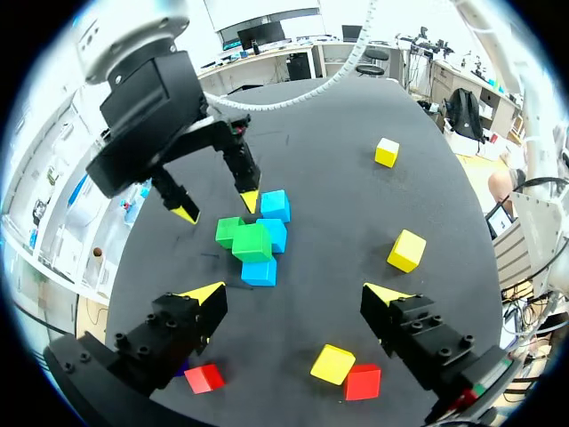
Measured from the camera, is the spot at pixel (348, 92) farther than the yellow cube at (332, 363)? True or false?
True.
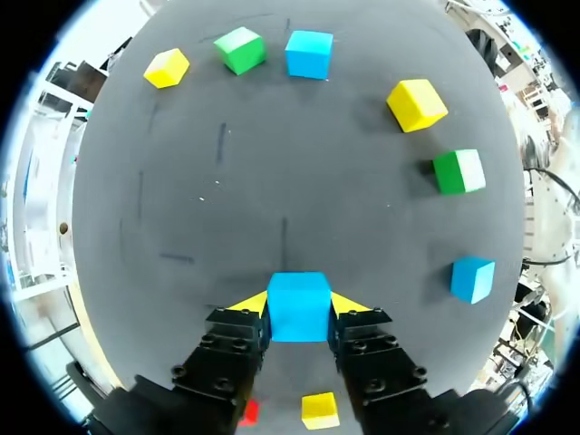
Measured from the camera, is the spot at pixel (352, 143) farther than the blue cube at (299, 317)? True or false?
True.
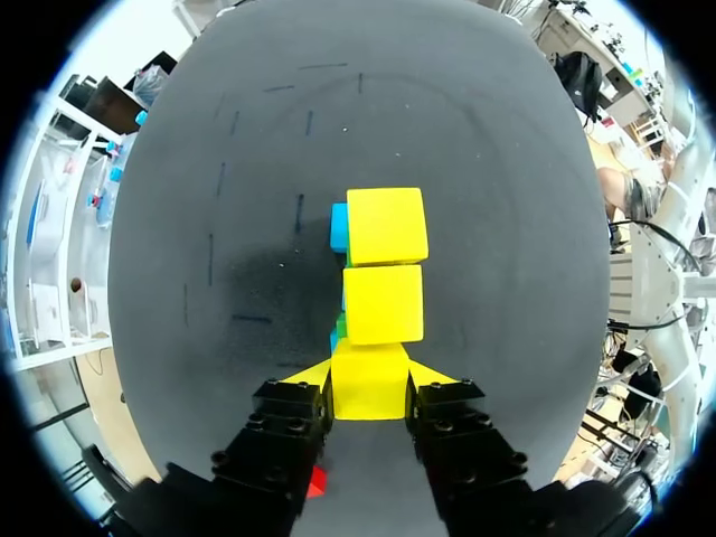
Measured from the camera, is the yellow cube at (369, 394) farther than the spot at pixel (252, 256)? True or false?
False.
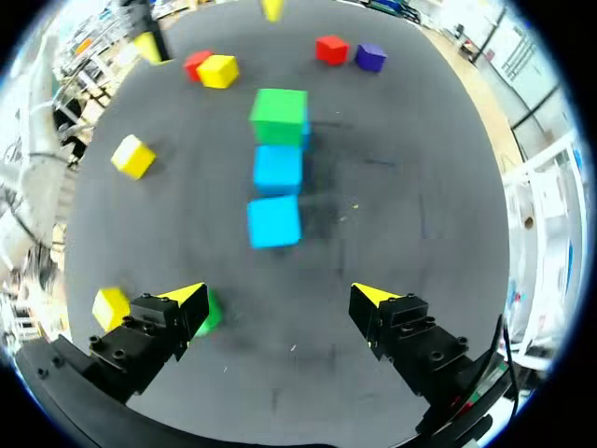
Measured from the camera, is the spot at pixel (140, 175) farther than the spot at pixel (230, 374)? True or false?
True.
